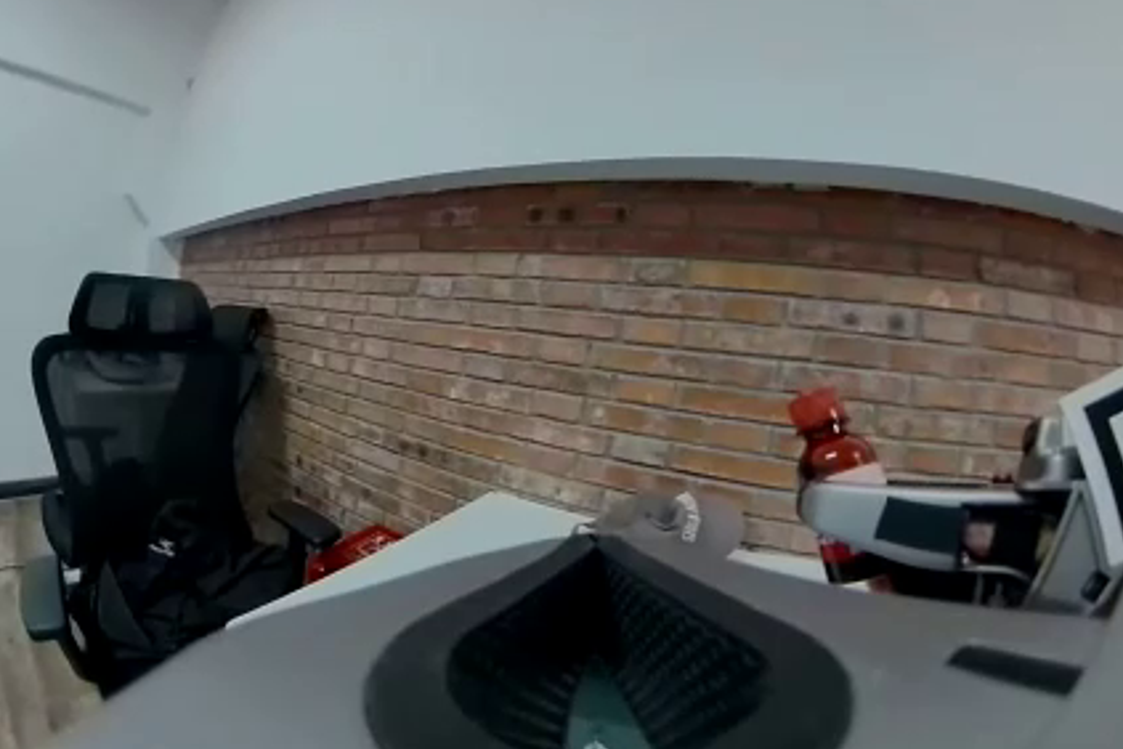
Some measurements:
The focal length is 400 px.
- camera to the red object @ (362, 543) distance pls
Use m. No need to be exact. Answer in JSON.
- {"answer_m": 0.91}
